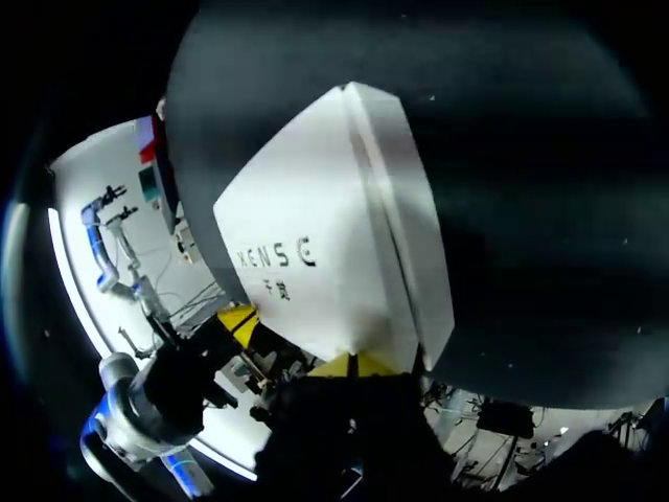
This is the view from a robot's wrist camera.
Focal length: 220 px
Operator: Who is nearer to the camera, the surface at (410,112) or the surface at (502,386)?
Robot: I'd say the surface at (410,112).
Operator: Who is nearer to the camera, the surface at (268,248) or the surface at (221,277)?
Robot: I'd say the surface at (268,248).
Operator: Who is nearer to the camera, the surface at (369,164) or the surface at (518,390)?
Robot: I'd say the surface at (369,164).
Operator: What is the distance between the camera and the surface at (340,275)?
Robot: 9.3cm from the camera.
